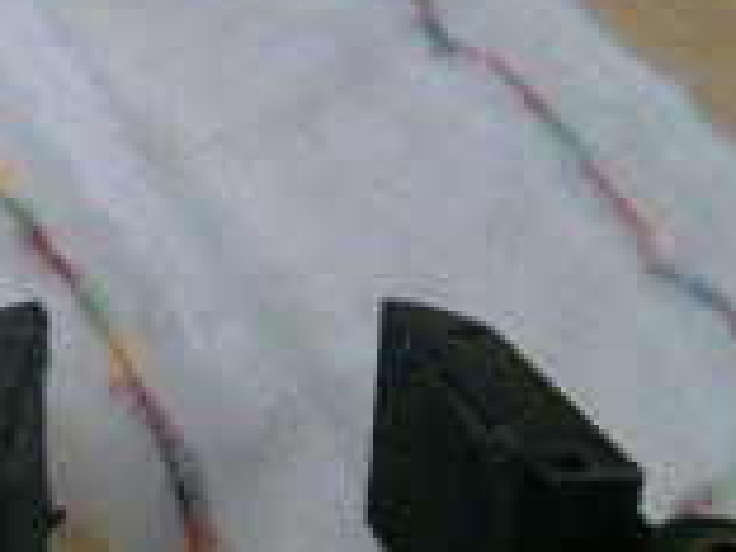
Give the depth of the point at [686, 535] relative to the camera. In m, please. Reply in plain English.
Around 0.075 meters.
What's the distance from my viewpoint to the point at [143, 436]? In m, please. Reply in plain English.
It's about 0.140 meters away.
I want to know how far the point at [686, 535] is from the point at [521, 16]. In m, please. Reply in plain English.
approx 0.161 meters
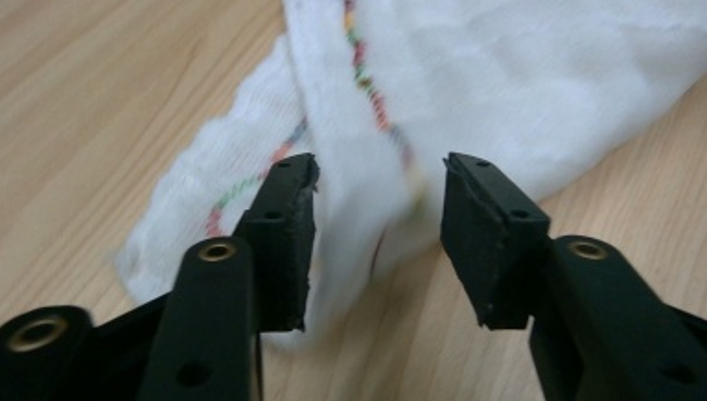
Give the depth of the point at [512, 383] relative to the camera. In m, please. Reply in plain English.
Around 0.114 meters.
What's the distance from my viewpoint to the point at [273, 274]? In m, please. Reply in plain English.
It's about 0.078 meters away.
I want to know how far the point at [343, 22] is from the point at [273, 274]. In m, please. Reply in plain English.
approx 0.129 meters
